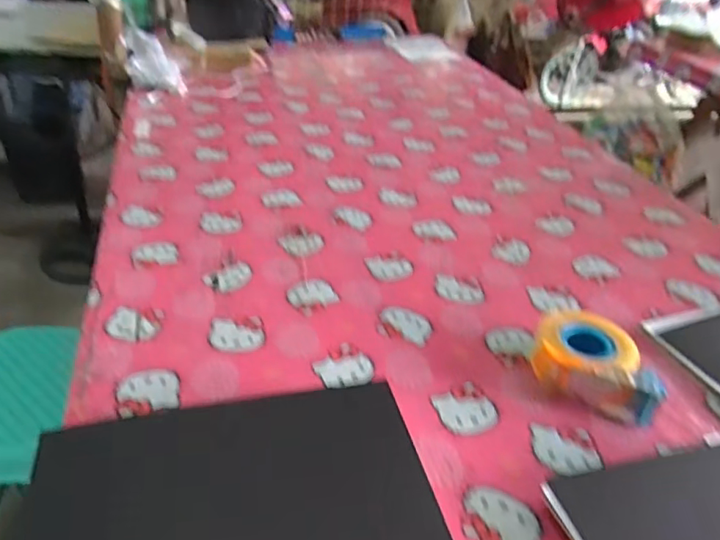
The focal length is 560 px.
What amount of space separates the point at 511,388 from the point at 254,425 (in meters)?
0.350

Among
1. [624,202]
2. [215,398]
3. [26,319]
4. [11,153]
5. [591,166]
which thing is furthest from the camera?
[11,153]

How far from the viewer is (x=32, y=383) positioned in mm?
1062

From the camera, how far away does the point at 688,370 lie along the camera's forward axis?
803mm

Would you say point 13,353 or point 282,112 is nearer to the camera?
point 13,353

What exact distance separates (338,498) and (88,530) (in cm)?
30.2

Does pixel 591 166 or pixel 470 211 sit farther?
pixel 591 166

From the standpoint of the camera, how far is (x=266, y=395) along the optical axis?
28.24 inches

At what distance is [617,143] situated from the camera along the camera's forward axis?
228.7 centimetres

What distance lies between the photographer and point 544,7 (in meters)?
2.406

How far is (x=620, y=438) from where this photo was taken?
0.703 m

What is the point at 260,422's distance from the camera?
73.9 cm

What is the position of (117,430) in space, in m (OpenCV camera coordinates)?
(-0.304, 0.201, 0.677)

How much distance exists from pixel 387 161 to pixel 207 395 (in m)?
0.780

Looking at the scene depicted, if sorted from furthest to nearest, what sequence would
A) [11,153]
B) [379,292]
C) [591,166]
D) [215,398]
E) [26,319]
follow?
[11,153]
[26,319]
[591,166]
[379,292]
[215,398]

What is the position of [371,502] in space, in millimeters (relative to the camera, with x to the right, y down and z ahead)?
(13, 293, 697)

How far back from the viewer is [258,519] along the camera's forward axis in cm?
70.7

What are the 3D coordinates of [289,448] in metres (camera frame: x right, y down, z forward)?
(-0.094, 0.238, 0.732)

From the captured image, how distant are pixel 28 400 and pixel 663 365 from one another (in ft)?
3.594

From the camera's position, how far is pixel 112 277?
2.852 feet

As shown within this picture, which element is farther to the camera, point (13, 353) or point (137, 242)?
point (13, 353)

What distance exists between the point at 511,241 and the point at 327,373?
1.601 ft

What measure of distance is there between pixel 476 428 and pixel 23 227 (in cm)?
223.3
